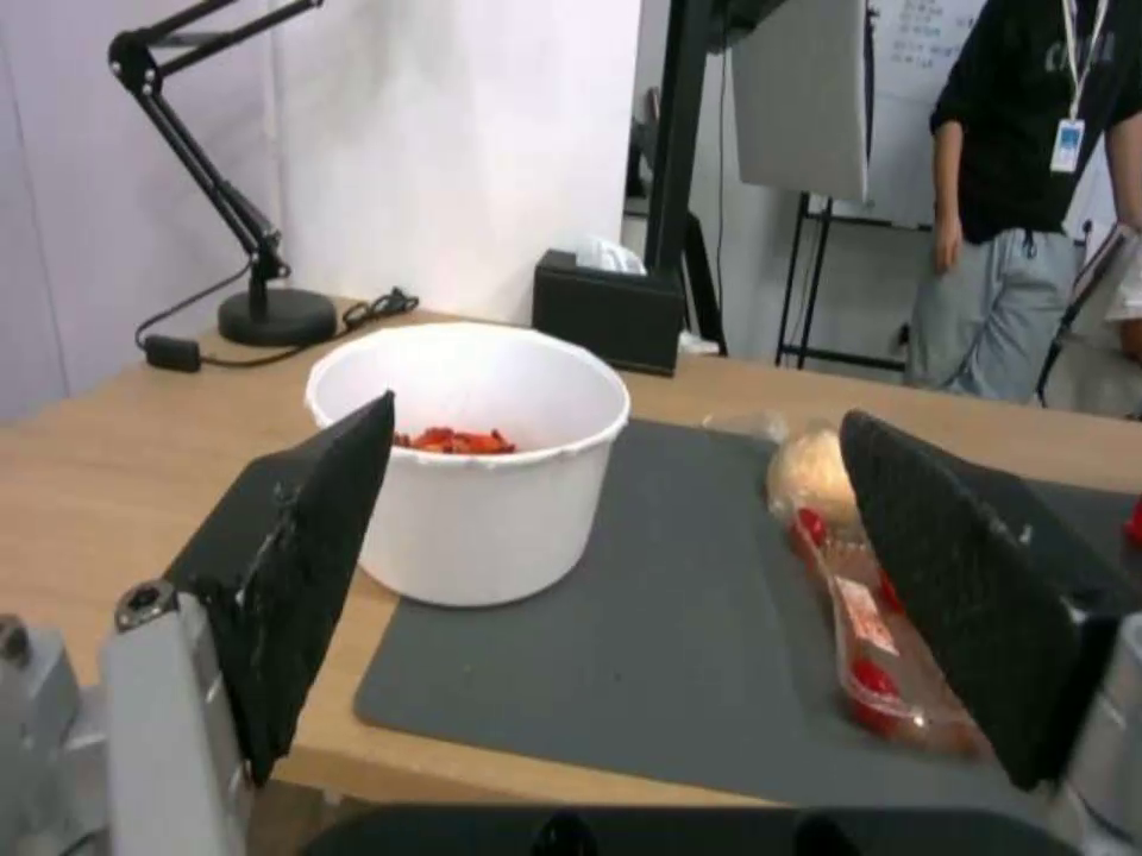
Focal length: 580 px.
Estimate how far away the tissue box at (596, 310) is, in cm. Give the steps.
Actual size ≈ 19.4 cm
Endpoints: (533, 297), (679, 329)
Size in pixels = √((679 − 533)² + (329 − 297)²) = 149 px
Depth = focal length × actual size ÷ size in pixels = 580 × 19.4 ÷ 149 = 75.5 cm
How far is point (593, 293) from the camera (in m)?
0.75
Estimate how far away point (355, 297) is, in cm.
92.3
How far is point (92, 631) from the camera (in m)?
0.34
